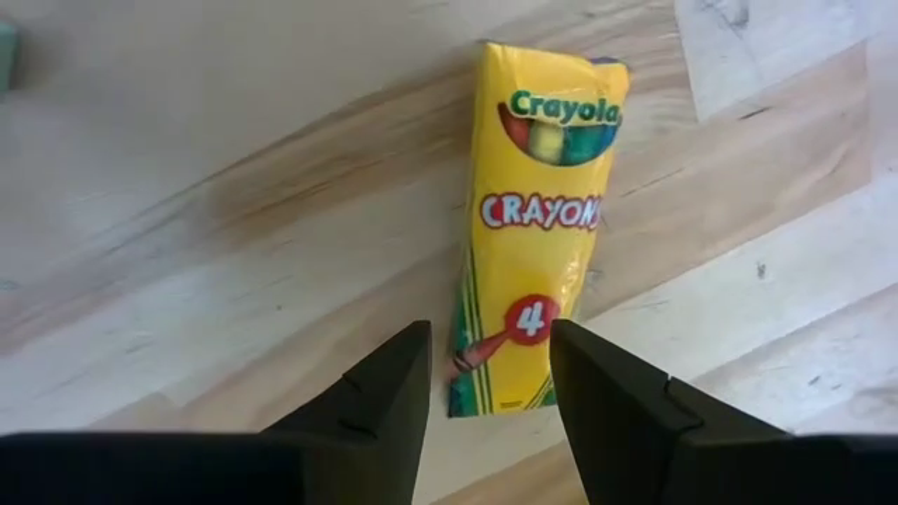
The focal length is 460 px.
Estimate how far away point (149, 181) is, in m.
0.10
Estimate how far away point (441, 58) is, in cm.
10.1
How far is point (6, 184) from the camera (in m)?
0.10
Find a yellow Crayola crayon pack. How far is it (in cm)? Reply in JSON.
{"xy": [550, 96], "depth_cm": 9.0}
